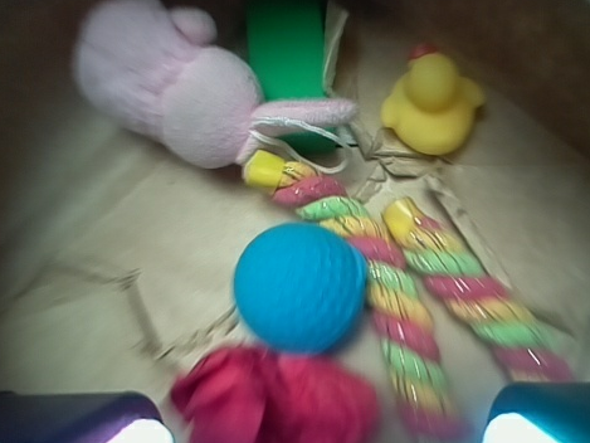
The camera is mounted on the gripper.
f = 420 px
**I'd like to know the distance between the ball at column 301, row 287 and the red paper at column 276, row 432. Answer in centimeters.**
about 4.0 centimetres

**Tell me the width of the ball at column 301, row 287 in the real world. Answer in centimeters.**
about 4.1 centimetres

